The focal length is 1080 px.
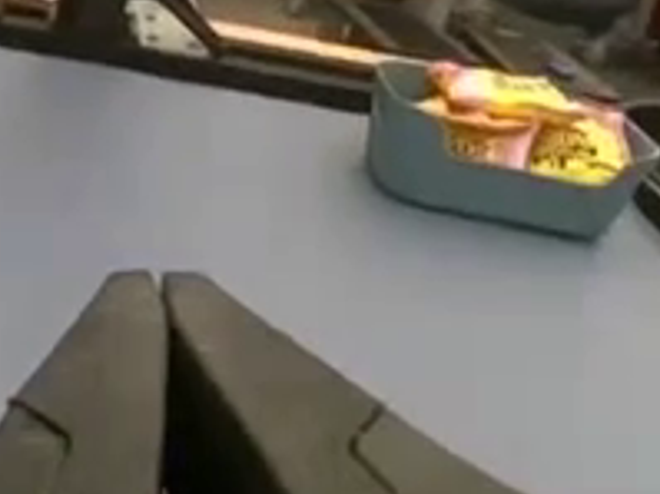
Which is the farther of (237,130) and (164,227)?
(237,130)

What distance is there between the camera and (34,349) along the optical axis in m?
0.41

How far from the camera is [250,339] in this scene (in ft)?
0.30

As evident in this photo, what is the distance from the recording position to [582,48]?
3948 millimetres

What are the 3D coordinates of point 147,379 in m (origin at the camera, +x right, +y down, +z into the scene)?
(-0.014, 0.010, 0.082)

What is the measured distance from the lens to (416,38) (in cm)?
255.2

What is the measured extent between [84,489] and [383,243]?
52.6cm

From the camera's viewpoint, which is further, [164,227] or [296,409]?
[164,227]

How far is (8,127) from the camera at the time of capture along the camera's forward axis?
58.6cm

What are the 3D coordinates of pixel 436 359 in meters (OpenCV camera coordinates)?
(0.042, 0.047, 0.496)

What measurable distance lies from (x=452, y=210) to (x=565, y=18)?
3.38 m

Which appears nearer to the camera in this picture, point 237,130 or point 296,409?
point 296,409

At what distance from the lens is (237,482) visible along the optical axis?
0.257ft

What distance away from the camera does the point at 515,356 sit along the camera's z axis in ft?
1.71

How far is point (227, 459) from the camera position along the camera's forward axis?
0.08m

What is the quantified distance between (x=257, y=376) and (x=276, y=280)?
0.43 meters

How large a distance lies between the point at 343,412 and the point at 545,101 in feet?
2.01

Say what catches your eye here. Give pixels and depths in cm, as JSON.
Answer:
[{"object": "teal bin", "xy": [512, 154], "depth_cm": 64.4}]
